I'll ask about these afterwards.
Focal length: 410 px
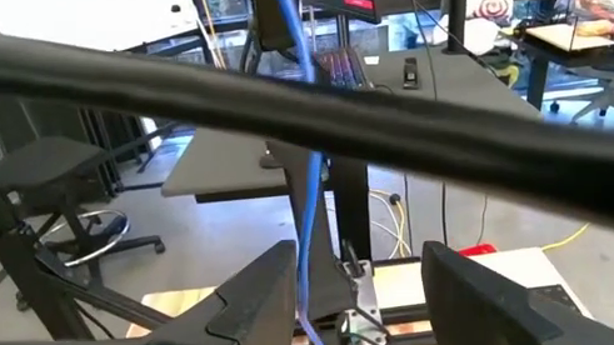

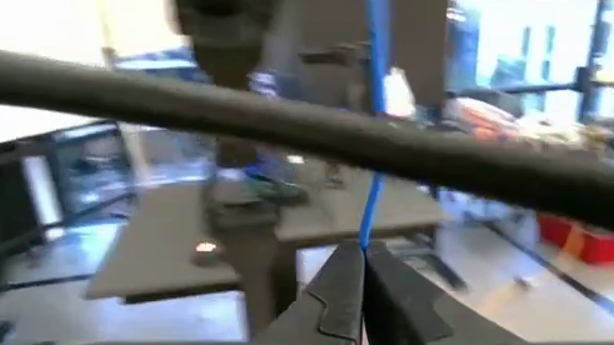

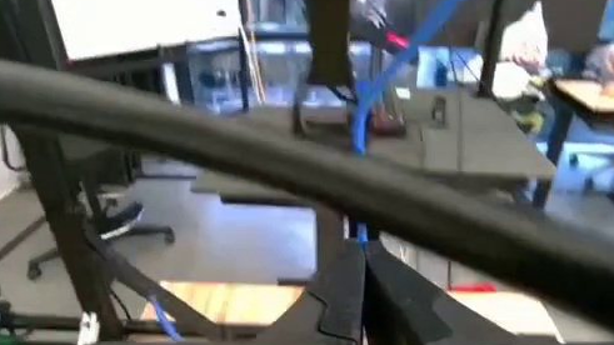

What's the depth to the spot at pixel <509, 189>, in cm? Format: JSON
{"answer_cm": 81}
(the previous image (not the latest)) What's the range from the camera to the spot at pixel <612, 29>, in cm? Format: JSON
{"answer_cm": 363}
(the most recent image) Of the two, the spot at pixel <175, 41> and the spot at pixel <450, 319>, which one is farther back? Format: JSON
{"answer": "spot at pixel <175, 41>"}
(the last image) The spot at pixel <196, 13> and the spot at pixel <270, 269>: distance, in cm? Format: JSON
{"answer_cm": 178}
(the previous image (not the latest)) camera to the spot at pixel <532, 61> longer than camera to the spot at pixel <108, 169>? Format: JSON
{"answer": true}
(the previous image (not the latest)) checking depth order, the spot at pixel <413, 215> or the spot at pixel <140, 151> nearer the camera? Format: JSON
{"answer": "spot at pixel <413, 215>"}
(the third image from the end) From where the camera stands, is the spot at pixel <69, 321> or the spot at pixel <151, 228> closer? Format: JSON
{"answer": "spot at pixel <69, 321>"}
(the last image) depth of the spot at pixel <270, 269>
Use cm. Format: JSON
{"answer_cm": 201}
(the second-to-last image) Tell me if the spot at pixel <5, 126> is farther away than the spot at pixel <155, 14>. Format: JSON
{"answer": false}
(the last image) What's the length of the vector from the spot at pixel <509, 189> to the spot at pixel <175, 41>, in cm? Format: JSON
{"answer_cm": 245}
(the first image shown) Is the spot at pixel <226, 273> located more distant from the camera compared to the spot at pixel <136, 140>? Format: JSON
{"answer": false}
